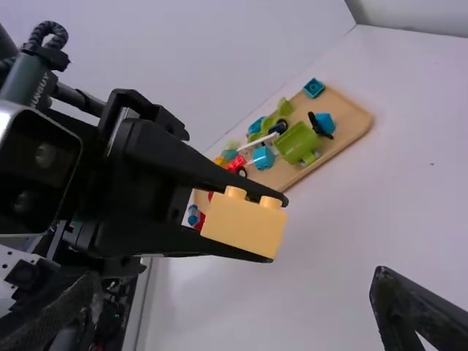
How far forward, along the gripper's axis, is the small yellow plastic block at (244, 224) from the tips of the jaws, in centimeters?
2.9 cm
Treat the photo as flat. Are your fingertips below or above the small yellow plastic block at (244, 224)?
below
